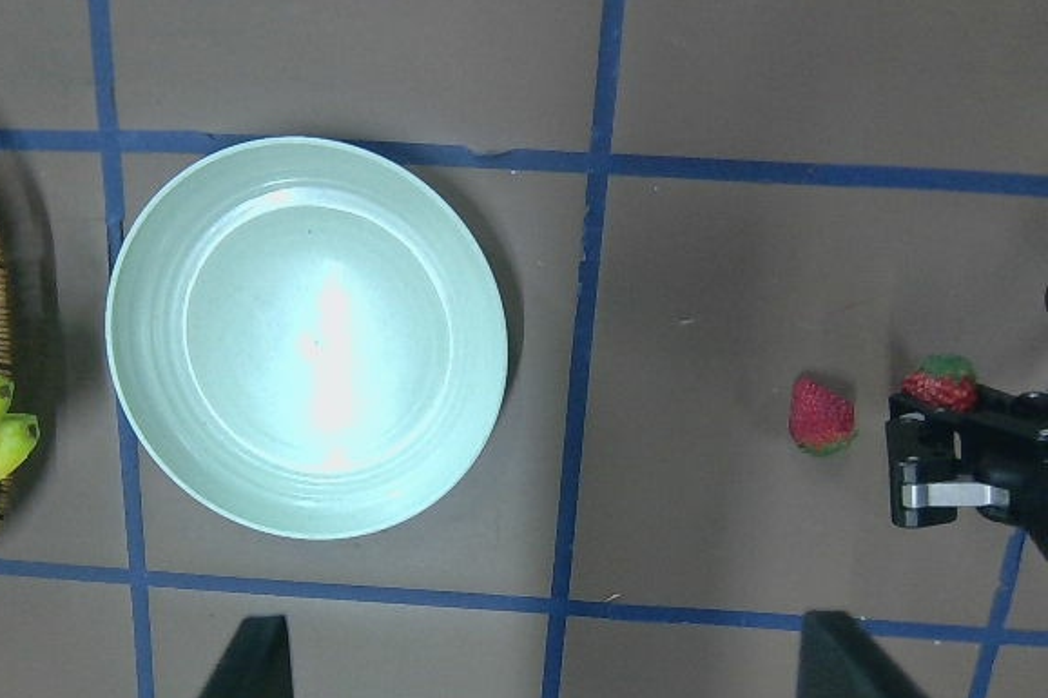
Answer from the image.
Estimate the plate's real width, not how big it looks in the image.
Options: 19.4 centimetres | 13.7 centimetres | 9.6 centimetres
19.4 centimetres
